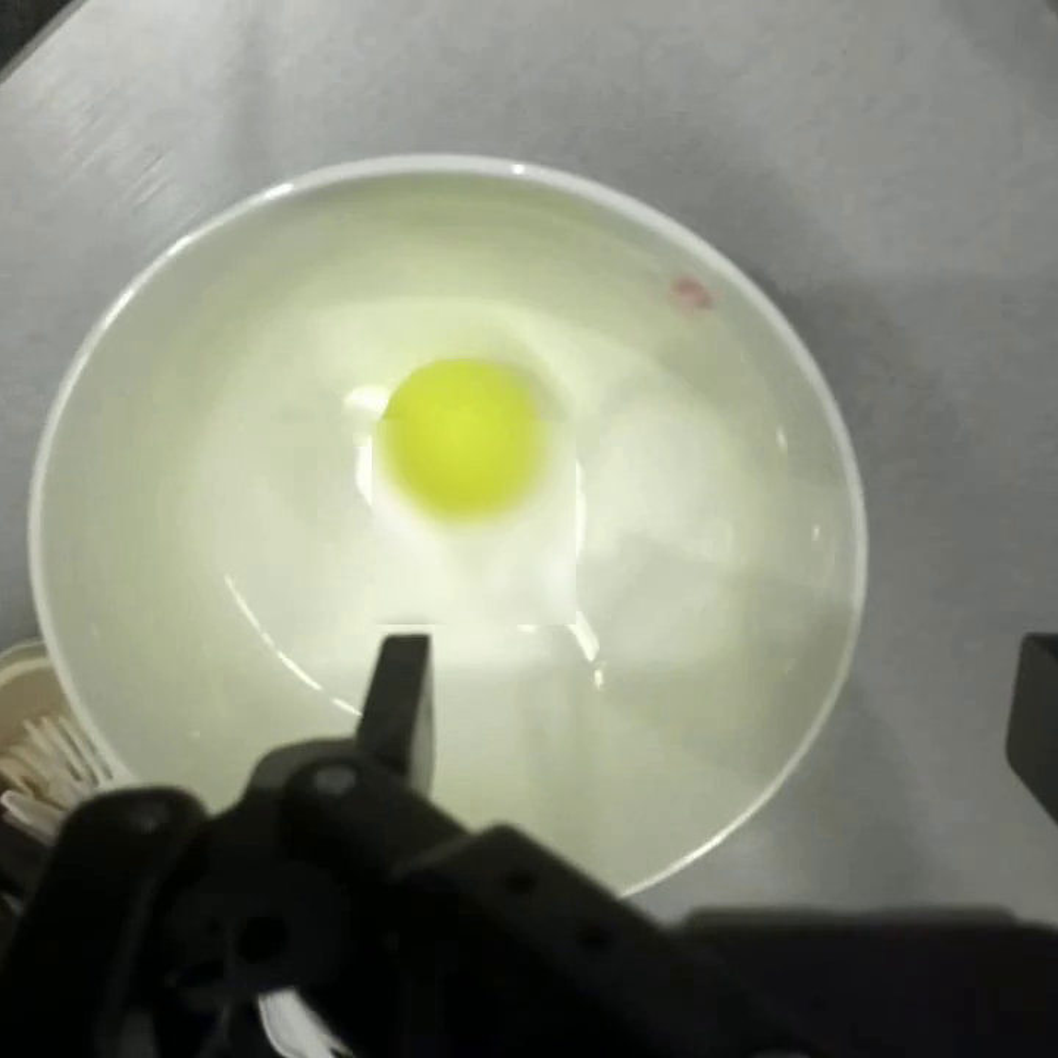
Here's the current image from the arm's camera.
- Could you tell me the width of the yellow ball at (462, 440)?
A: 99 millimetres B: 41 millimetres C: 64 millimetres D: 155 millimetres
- B
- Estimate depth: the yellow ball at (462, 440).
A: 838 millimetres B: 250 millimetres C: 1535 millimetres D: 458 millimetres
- B
